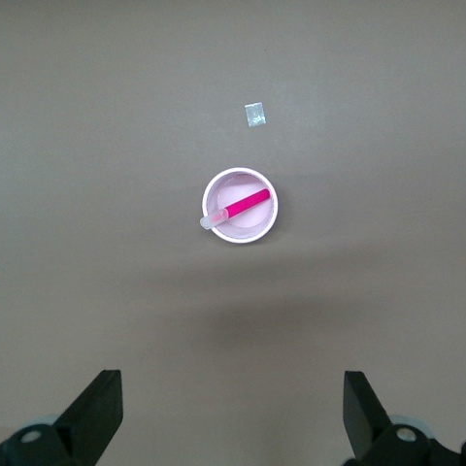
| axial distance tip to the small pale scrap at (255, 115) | 14.7 in |
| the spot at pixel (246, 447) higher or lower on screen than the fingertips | lower |
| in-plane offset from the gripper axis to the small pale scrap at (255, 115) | 0.2 in to the right; 7.8 in up |
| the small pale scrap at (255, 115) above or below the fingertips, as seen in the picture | above |
